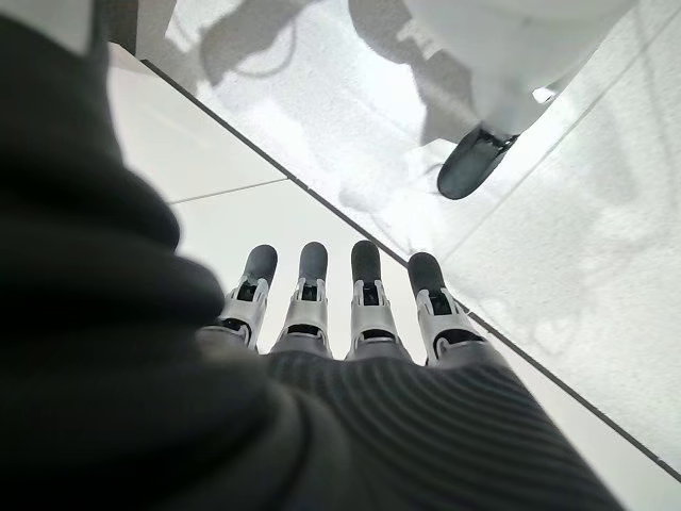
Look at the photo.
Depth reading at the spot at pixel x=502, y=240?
53.9 centimeters
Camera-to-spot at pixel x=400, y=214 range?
56.4 centimeters
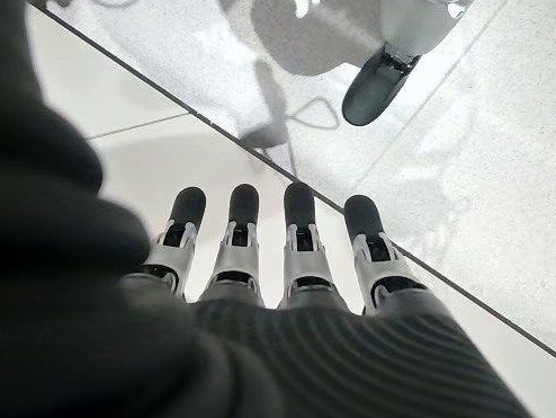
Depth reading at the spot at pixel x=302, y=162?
59.2 centimeters
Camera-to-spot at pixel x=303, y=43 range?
54.0 centimeters
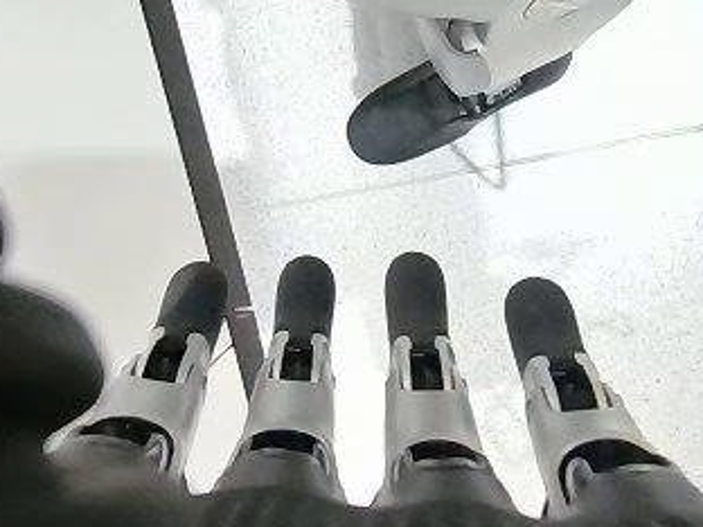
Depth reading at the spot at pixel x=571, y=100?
57.9 centimeters
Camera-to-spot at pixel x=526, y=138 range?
59.0 centimeters
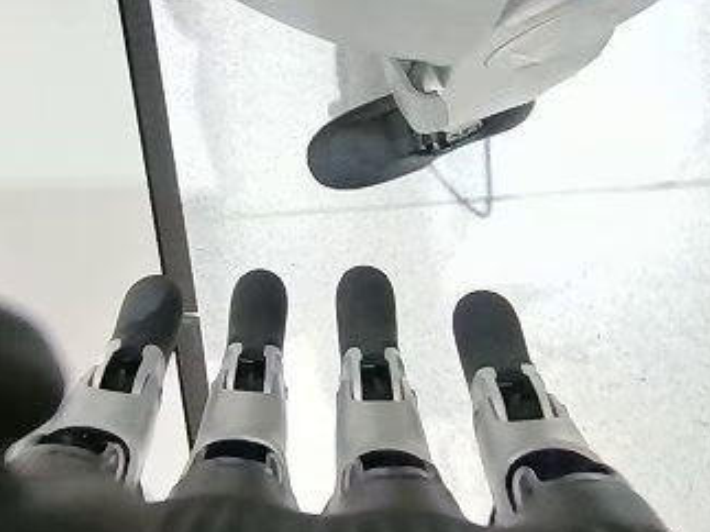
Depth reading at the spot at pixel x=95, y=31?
48.3 centimeters
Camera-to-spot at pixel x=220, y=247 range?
61.5 centimeters
